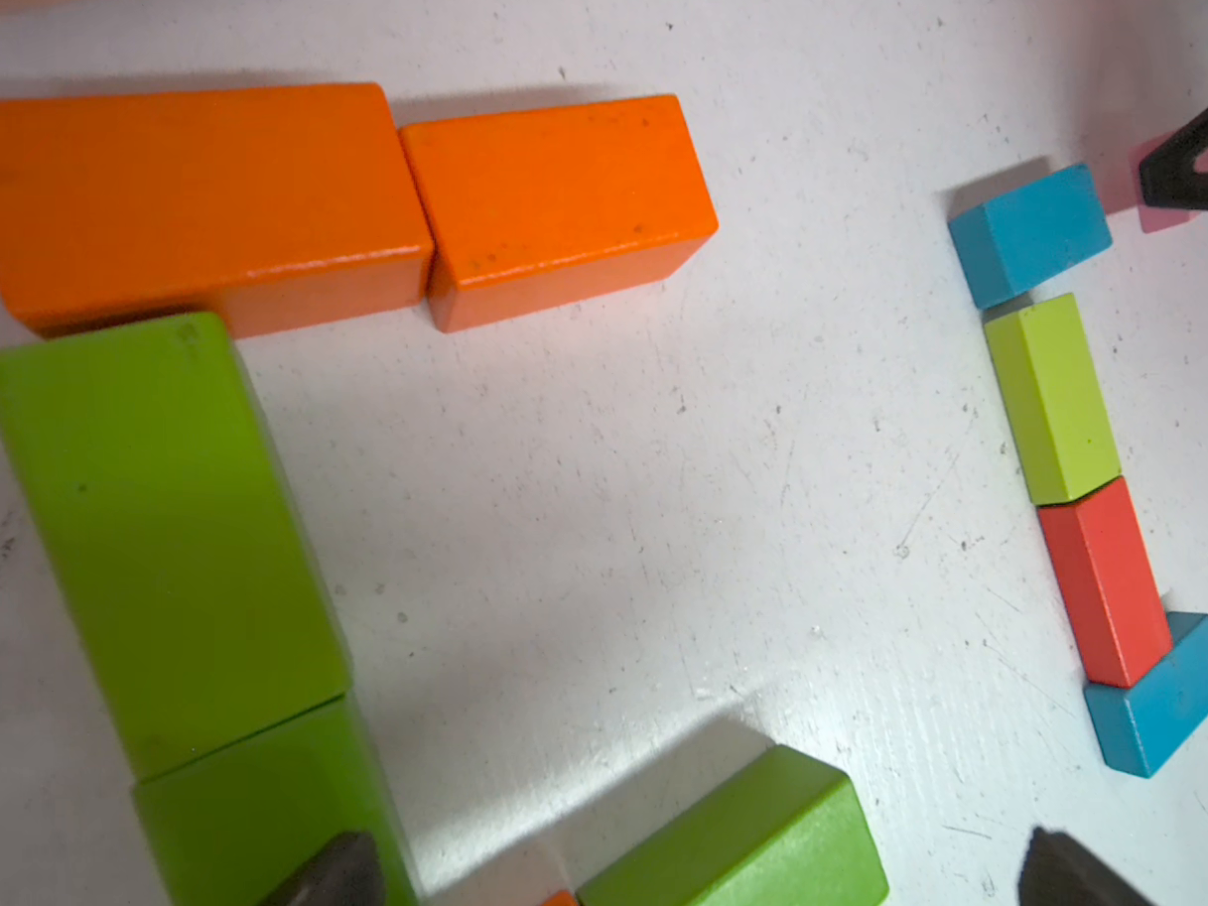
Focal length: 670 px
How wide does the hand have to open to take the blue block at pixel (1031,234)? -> 1.1in
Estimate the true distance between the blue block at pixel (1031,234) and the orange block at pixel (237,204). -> 8.2in
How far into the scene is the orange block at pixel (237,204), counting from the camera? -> 4.1in
